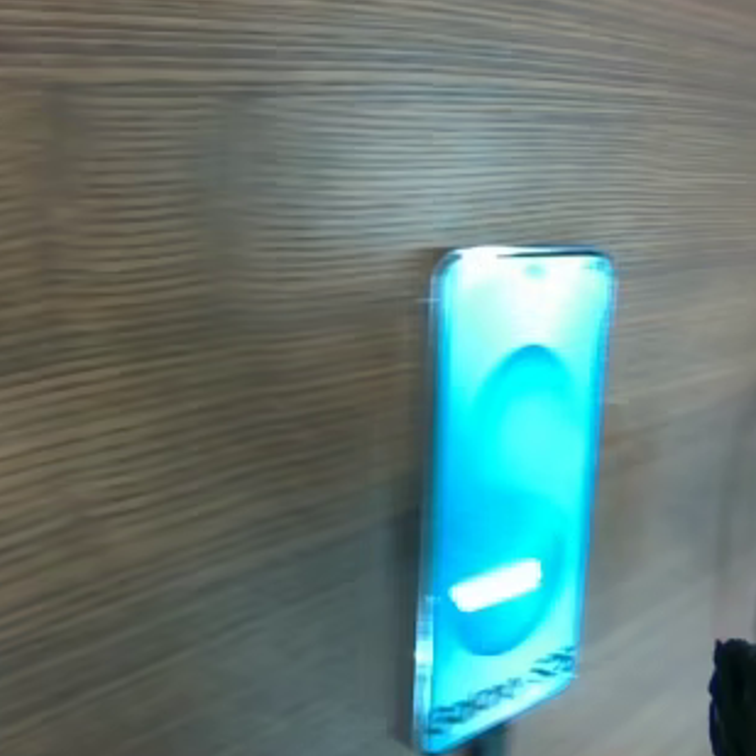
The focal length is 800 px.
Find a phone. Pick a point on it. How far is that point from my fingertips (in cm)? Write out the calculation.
Where the fingertips would meet: pixel (347, 680), depth ≈ 9.5 cm
Phone: pixel (519, 299), depth ≈ 21.0 cm
Ahead = object depth − fingertip depth = 21.0 − 9.5 = 11.5 cm
Right of the fingertips ≈ 4.4 cm
Down from the fingertips ≈ -6.0 cm
Total distance = √(ahead² + right² + down²) = √(11.5² + 4.4² + (-6.0)²) = 13.7 cm
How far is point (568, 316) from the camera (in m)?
0.22
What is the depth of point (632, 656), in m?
0.30
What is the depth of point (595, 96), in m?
0.23
